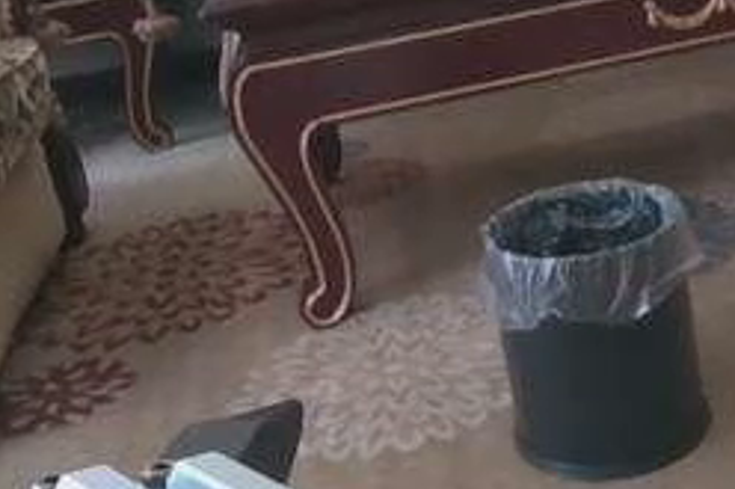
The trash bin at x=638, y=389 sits 122.7cm from the camera.
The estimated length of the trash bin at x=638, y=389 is 33.0cm.
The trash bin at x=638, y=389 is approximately 20.5cm in width.
